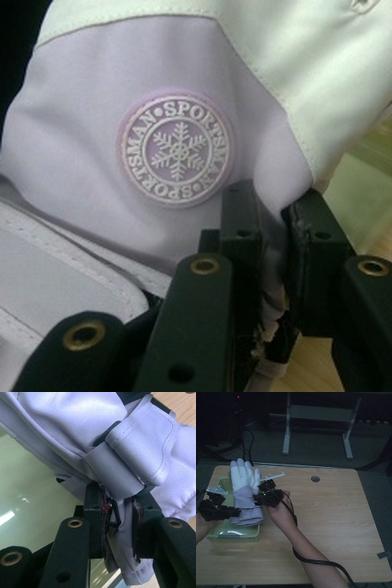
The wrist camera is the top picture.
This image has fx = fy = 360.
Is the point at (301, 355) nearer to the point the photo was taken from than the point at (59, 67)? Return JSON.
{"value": false}
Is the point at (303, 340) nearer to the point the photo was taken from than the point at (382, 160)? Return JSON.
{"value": true}
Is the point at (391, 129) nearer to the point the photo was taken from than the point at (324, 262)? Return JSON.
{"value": false}
